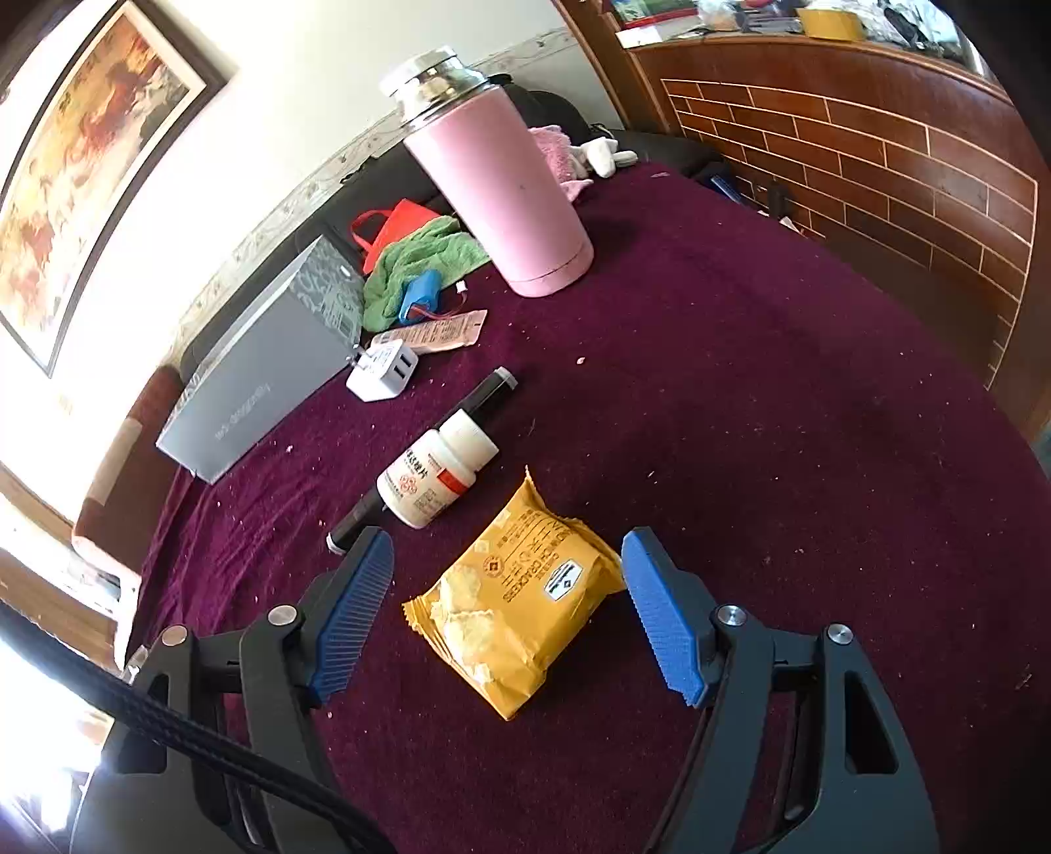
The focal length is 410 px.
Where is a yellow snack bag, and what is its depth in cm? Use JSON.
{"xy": [519, 594], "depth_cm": 13.0}
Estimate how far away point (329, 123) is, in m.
1.042
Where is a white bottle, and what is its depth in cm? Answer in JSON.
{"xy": [439, 464], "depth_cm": 18.4}
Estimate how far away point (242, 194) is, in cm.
111.1
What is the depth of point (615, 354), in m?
0.202
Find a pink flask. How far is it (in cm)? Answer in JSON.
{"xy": [468, 134], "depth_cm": 17.9}
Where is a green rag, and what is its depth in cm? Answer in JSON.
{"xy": [439, 247], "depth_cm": 38.0}
